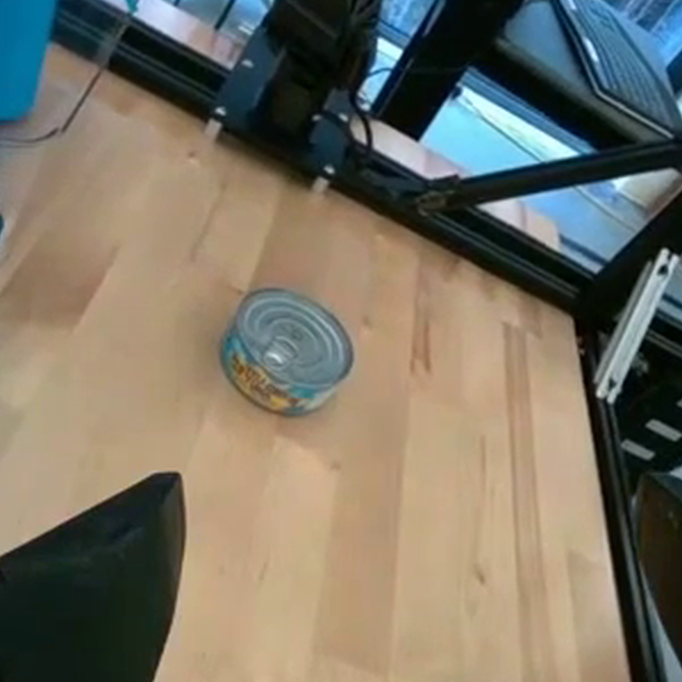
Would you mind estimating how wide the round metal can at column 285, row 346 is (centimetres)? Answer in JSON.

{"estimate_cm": 7.8}

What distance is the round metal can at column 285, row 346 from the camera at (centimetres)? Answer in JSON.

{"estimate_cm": 48.2}

